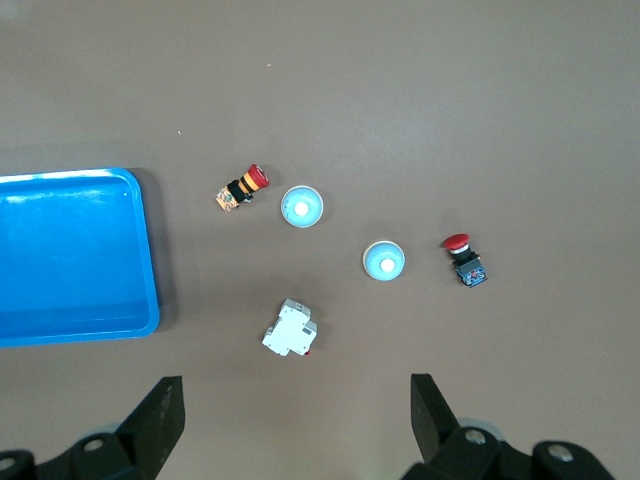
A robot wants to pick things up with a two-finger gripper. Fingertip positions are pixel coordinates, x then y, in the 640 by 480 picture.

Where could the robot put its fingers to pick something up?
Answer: [[232, 174], [257, 204]]

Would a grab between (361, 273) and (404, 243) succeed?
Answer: Yes

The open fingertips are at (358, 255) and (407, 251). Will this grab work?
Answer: Yes

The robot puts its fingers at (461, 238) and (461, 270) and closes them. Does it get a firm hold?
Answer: No

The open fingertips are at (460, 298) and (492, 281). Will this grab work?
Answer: No

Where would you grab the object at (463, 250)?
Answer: [[446, 266], [479, 250]]

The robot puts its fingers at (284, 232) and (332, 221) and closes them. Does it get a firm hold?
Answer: No

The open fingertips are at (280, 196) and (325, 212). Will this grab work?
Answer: Yes

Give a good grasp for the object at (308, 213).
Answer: [[280, 191], [324, 221]]

